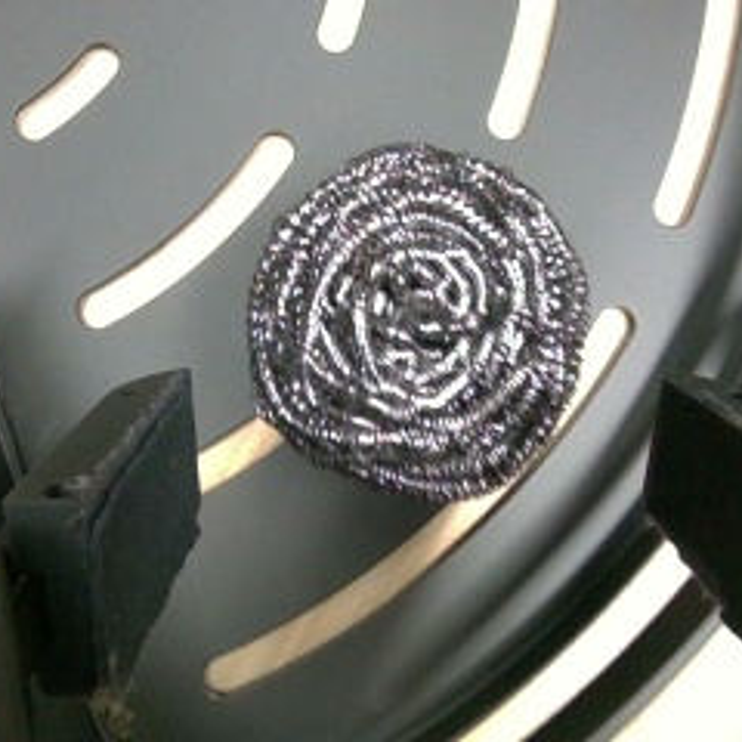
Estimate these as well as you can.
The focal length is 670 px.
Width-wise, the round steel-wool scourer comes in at 0.053 m.
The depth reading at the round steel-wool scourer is 0.101 m.
